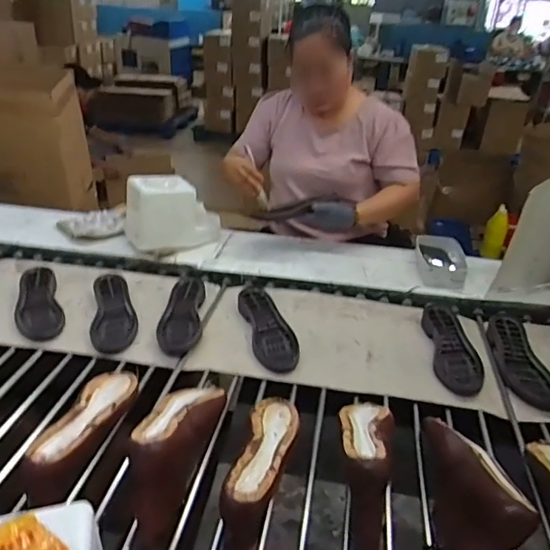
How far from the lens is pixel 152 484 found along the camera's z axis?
68.1 cm

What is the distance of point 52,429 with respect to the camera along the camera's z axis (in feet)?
2.444

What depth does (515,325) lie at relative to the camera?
116.9 centimetres

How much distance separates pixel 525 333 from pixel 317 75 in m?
0.833

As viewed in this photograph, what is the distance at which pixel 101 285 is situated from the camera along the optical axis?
3.912 ft

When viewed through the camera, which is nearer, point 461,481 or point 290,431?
point 461,481

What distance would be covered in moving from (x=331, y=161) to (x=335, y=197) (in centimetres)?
10.4

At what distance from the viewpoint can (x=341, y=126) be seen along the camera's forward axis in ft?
4.669

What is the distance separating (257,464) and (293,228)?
89.8 centimetres

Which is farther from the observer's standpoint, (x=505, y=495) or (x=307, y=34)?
(x=307, y=34)

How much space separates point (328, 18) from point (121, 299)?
0.876 metres

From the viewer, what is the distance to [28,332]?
3.448 feet

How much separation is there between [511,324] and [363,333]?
365mm

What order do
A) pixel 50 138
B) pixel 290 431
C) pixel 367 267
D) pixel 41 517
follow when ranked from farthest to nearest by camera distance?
pixel 50 138, pixel 367 267, pixel 290 431, pixel 41 517

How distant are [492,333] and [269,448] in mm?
656

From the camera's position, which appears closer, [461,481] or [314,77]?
[461,481]

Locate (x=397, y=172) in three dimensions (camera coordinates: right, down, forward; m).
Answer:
(0.351, -0.294, 1.420)

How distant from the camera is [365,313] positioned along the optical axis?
1.179 m

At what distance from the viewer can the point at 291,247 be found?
4.585 feet

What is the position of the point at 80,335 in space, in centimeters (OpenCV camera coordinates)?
(-41.5, 12.8, 105.2)

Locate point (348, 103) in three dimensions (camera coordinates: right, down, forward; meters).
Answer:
(0.210, -0.490, 1.410)

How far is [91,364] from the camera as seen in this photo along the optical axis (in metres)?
0.995

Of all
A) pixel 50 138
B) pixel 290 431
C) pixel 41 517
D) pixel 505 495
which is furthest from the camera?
pixel 50 138
